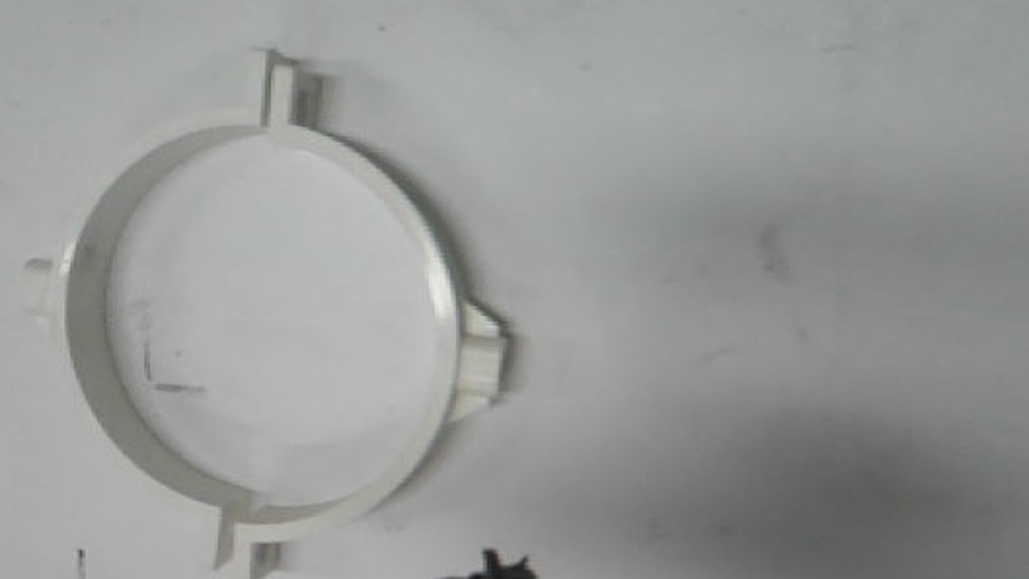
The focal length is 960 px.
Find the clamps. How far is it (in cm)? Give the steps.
Pixel: (258, 322)
Endpoints: (134, 162), (404, 485)
Size in pixels = sqrt((404 - 134)^2 + (485 - 162)^2) = 421 px
Real size: about 12.0 cm
Depth = focal length * real size / size in pixels = 960 * 12.0 / 421 = 27.4 cm
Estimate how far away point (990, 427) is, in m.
0.26
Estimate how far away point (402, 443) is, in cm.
28.8
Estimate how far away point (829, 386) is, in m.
0.27
